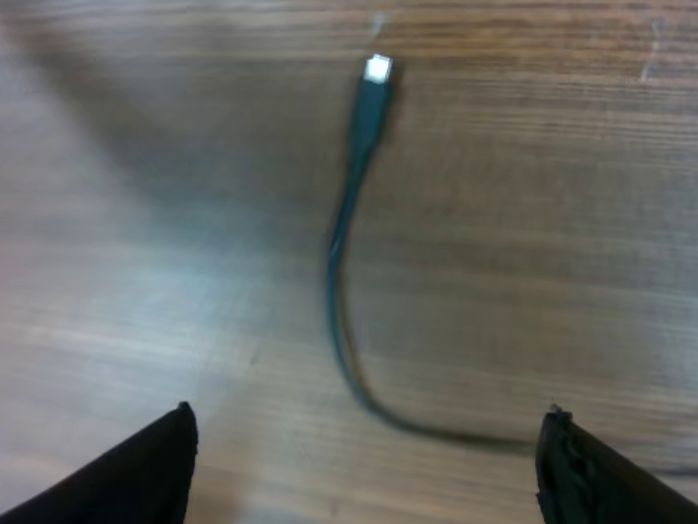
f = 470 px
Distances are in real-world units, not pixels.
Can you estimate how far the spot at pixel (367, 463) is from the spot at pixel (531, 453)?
8.5 centimeters.
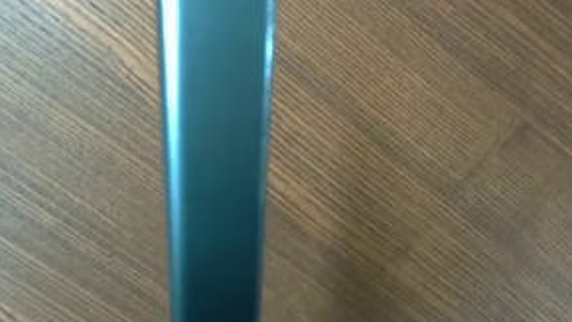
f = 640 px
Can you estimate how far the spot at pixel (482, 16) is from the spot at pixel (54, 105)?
19.8 centimeters.
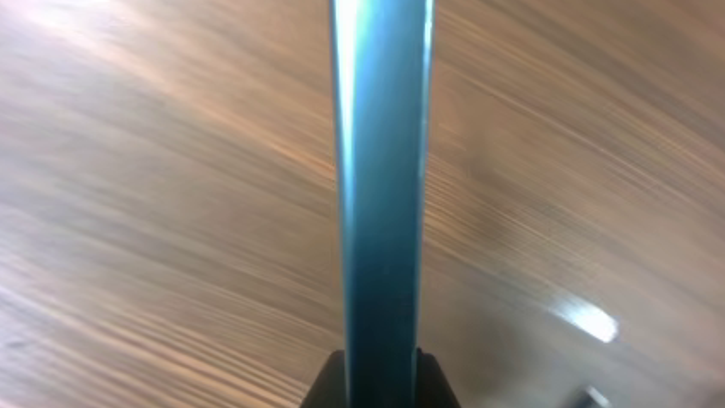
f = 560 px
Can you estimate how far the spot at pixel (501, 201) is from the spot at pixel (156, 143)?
22.0 centimeters.
